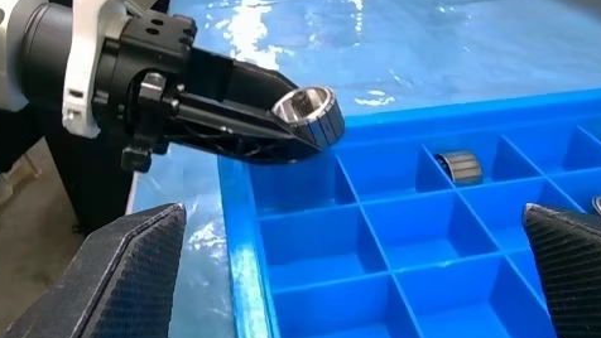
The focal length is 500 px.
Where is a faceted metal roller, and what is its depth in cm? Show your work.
Position in the image: (460, 164)
Opposite edges: (441, 167), (480, 167)
Size in pixels = 480 - 441 = 39 px
Actual size ~ 2.1 cm
Depth = focal length * actual size / size in pixels = 500 * 2.1 / 39 = 26.9 cm
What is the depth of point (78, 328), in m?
0.062
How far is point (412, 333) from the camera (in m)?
0.204
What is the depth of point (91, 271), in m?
0.072
